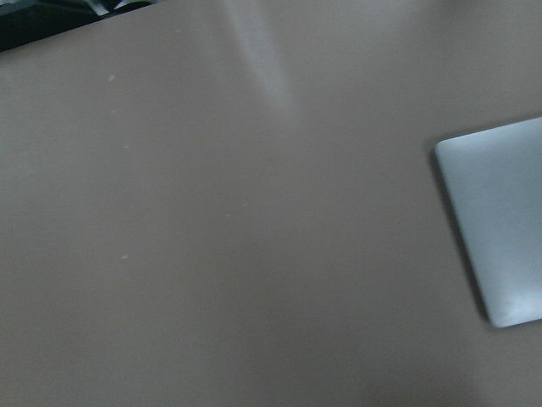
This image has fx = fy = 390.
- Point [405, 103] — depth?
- 44.7 centimetres.
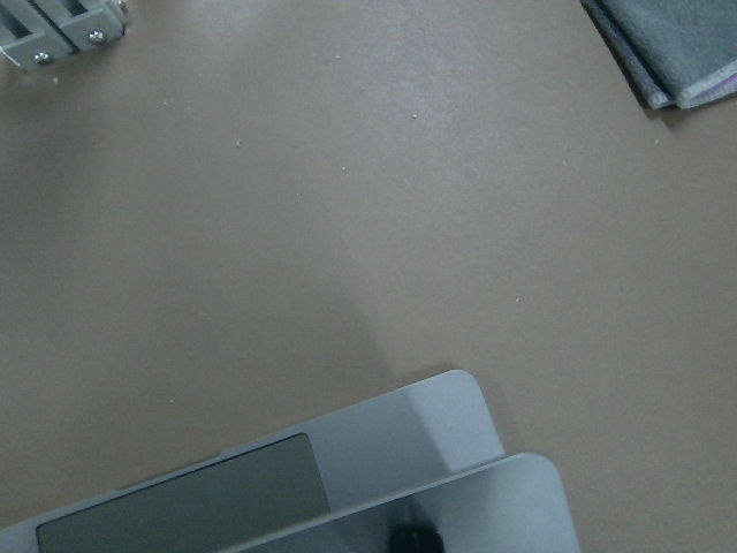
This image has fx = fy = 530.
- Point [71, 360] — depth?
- 27.6 centimetres.
